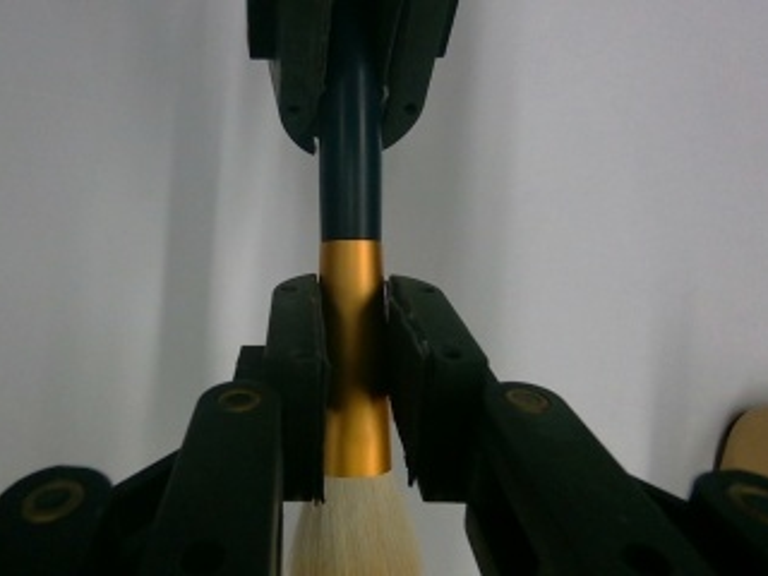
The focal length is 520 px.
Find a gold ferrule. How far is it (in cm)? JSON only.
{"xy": [356, 438], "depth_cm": 8.6}
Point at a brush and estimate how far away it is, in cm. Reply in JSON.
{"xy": [354, 529], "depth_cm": 8.4}
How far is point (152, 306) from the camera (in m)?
0.16
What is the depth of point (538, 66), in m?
0.19
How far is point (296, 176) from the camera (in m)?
0.17
